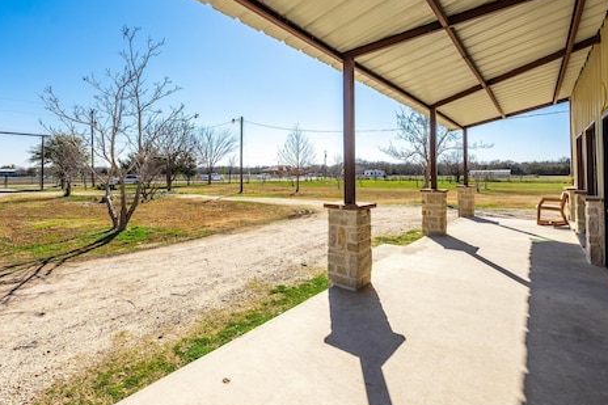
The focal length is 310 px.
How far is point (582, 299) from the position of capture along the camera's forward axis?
4044 millimetres

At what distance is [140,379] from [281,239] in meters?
5.78

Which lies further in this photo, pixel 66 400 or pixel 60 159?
pixel 60 159

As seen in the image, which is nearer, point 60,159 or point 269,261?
point 269,261

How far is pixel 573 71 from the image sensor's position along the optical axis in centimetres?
727

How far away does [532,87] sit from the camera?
310 inches

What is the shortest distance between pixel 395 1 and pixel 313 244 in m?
5.32

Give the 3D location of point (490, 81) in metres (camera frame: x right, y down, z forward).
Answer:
(3.79, -2.48, 6.59)

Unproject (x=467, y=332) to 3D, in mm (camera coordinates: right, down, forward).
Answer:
(1568, 1257, 3203)

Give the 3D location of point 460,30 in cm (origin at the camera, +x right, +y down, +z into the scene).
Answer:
(208, -231, 425)

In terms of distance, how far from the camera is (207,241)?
25.9 feet

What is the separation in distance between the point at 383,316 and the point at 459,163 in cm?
3763

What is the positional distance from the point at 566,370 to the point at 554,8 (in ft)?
13.9

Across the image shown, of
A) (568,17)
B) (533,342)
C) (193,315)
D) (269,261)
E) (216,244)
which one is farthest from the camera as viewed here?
(216,244)

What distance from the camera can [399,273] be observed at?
5015 mm

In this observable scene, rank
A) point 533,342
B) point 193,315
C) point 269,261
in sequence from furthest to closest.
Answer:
point 269,261, point 193,315, point 533,342

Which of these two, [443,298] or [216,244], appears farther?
[216,244]

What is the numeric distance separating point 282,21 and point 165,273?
4359 mm

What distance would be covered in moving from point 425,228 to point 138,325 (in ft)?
22.0

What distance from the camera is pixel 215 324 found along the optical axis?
11.4 feet

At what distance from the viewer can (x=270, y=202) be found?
1755cm

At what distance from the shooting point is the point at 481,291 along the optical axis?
4.26 m

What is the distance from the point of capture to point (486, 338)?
309cm
